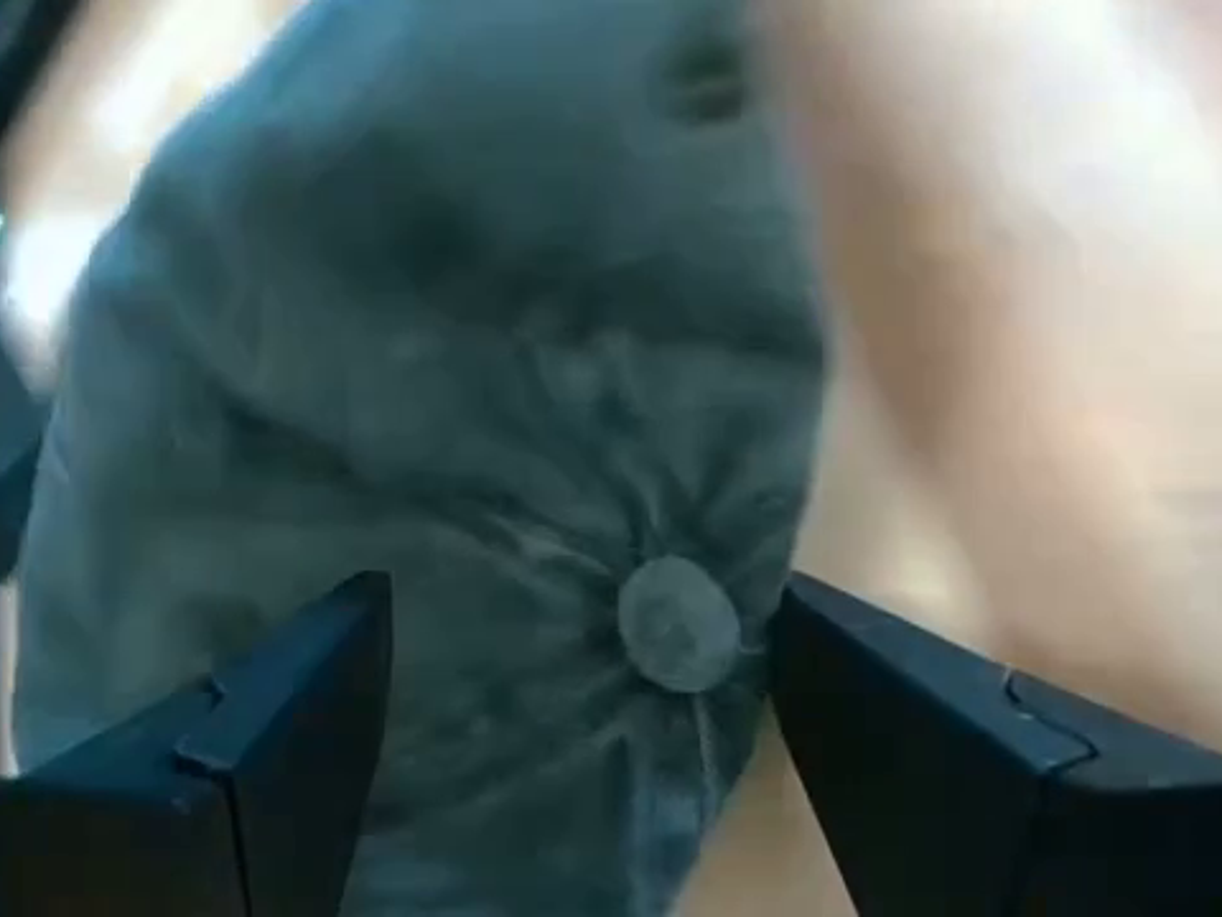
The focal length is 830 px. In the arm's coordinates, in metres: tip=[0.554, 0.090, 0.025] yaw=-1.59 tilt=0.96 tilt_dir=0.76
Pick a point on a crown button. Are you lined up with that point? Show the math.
Crown button: pixel (675, 620)
Where the gripper would land if it went straight down: (609, 605)
Gap right in the image ≈ 0.008 m
Gap up in the image ≈ -0.002 m
Image right, in the arm's axes = (cos(yaw), sin(yaw)) = (cos(-1.59), sin(-1.59)) = (-0.019, -1.000)
Image up, in the arm's axes = (-sin(yaw), cos(yaw)) = (1.000, -0.019)
Move = gap right * image right + gap up * image up = 0.008 * (-0.019, -1.000) + (-0.002) * (1.000, -0.019) = (-0.002, -0.008) m
Target = tip + move = (0.554, 0.090) + (-0.002, -0.008) = (0.552, 0.082) m
Distance to move = sqrt((-0.002)^2 + (-0.008)^2) = 0.008 m
Lined up (within 0.02 m)? 0.008 < 0.02, so yes
